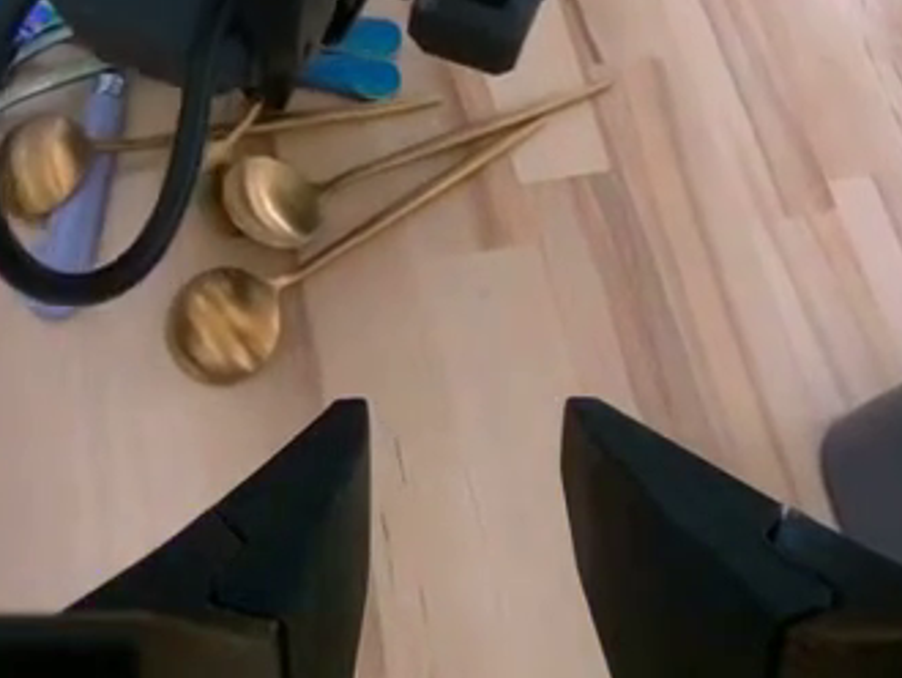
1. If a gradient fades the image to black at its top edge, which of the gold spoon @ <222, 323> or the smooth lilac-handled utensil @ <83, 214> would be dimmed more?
the smooth lilac-handled utensil
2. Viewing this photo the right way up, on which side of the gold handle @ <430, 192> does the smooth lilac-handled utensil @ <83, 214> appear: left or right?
left
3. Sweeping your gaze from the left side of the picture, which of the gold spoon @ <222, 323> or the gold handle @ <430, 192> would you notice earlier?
the gold spoon
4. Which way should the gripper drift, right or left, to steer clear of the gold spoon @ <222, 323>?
right
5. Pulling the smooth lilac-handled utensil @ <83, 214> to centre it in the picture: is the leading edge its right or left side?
right
